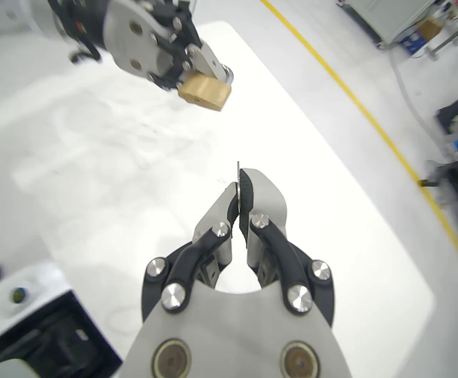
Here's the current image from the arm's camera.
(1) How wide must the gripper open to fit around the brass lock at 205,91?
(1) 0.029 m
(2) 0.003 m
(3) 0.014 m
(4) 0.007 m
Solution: (1)
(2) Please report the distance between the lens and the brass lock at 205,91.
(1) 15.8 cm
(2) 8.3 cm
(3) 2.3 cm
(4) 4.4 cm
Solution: (1)
